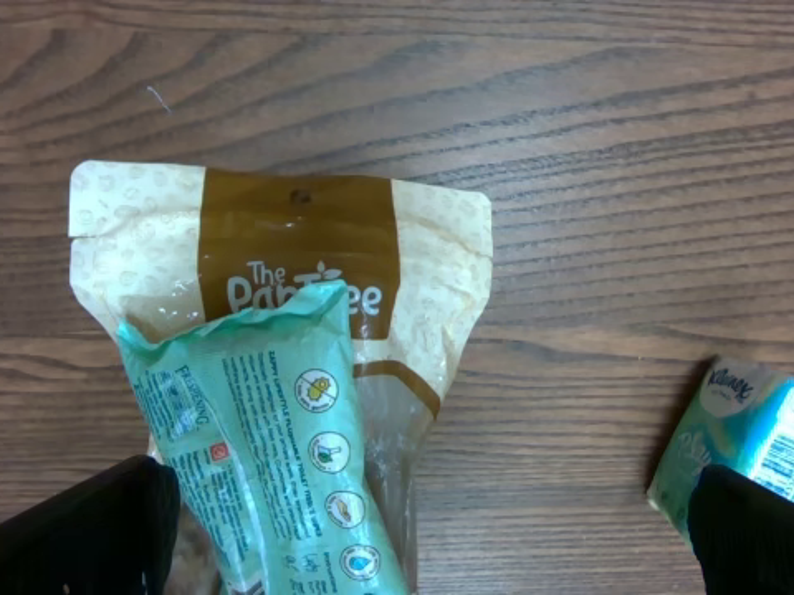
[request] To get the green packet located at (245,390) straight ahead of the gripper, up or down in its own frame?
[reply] Down
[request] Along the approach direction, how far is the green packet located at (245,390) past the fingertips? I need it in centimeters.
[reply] About 6.0 cm
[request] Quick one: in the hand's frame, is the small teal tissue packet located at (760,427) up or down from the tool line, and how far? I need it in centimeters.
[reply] Down: 5.6 cm
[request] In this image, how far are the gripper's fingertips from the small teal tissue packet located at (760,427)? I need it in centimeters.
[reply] About 15.8 cm
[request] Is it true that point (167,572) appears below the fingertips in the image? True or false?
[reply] True
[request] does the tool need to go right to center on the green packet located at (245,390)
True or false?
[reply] False
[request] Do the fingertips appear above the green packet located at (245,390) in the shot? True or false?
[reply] False
